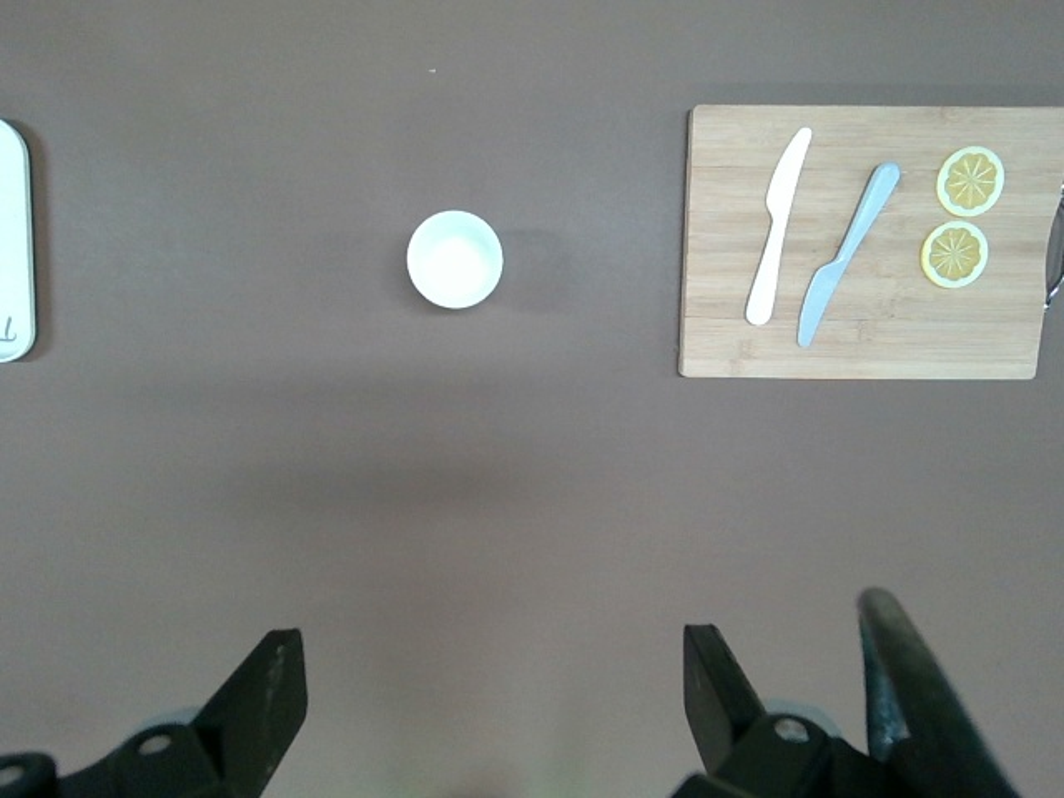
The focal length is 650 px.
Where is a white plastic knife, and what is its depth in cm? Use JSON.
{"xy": [785, 178], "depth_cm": 56.0}
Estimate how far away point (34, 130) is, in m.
0.57
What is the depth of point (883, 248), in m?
0.57
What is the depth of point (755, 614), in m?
0.64
